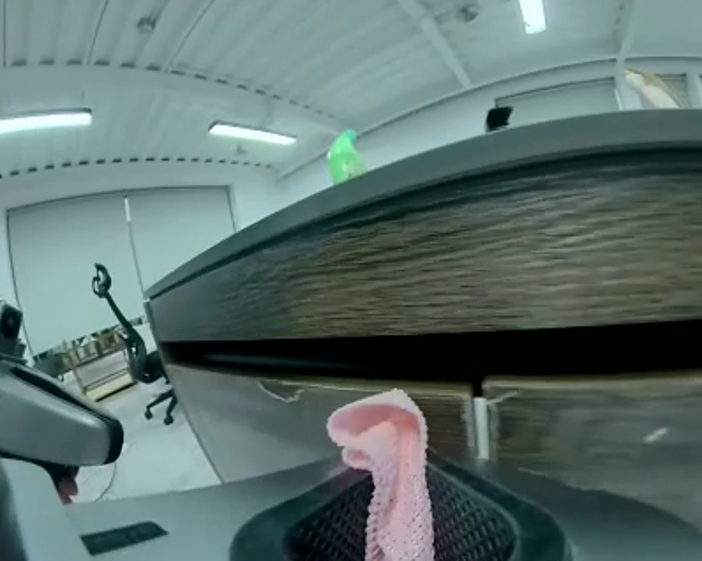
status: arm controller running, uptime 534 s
Based on this photo, what's the distance between the surface at (521, 376) and the surface at (332, 383)? 0.099 m.
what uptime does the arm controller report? it reports an uptime of 534 s.
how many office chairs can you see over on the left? there's one office chair.
How far away from the viewer does the surface at (570, 293) sit? 0.067 m.
i need the depth for the pink cloth at (388, 523) 0.069 m.
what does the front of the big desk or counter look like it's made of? it looks like wood, or something with a wood-grain finish.
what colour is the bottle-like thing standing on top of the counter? it's bright green.
